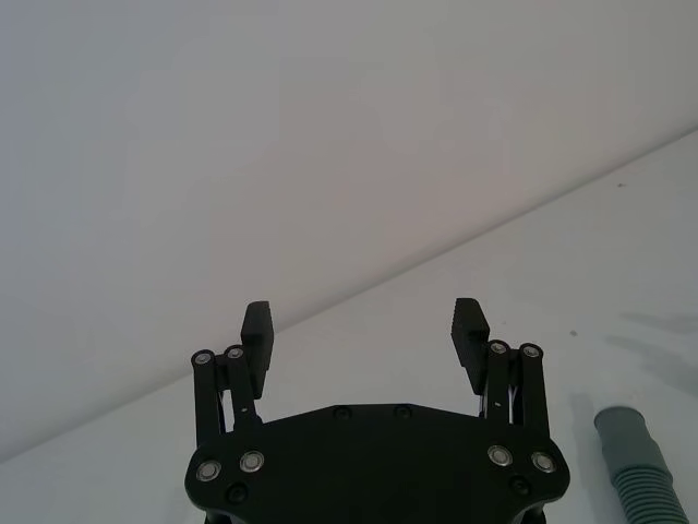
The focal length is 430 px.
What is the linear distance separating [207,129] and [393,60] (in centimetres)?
16.6

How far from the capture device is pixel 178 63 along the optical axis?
11.25 inches

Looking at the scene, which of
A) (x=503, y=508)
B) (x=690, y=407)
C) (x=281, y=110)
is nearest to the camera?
(x=503, y=508)

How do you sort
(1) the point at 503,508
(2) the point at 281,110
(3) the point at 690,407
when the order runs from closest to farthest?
(1) the point at 503,508
(3) the point at 690,407
(2) the point at 281,110

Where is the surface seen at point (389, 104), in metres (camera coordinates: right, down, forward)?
(0.037, -0.140, 0.377)

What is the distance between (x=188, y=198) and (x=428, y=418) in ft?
0.92

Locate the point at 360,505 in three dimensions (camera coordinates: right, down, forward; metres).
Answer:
(0.003, 0.048, 0.085)

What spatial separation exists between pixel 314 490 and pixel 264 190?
0.29m

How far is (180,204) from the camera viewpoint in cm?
32.8

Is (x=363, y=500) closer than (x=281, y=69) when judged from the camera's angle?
Yes

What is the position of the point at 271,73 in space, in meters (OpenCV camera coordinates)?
(-0.057, -0.141, 0.316)

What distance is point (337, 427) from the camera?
0.10 metres

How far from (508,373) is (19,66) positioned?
0.31 metres

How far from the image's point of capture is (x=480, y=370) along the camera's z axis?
0.437ft

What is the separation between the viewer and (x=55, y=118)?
27.0 centimetres

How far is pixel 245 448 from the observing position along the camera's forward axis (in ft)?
0.32

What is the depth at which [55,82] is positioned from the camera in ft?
0.86

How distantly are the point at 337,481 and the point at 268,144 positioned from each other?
29.0 centimetres

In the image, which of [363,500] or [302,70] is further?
[302,70]

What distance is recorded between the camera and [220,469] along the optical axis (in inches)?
3.66

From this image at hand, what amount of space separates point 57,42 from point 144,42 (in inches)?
1.89

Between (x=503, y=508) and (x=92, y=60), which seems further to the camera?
(x=92, y=60)

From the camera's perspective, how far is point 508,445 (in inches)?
3.79
